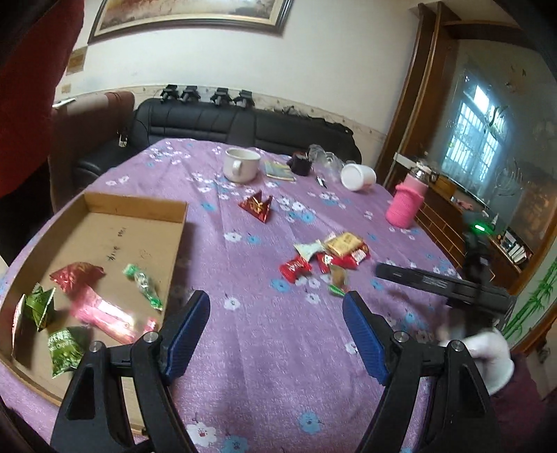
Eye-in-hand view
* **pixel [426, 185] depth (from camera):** 44.0 cm.
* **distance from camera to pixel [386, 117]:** 158.1 cm.
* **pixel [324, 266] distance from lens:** 31.0 cm.
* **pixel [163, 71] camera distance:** 116.9 cm.
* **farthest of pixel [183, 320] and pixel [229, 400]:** Pixel [229, 400].
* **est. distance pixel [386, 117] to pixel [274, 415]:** 217.2 cm.
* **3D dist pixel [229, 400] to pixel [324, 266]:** 22.4 cm.
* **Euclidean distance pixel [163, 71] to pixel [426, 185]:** 191.4 cm.
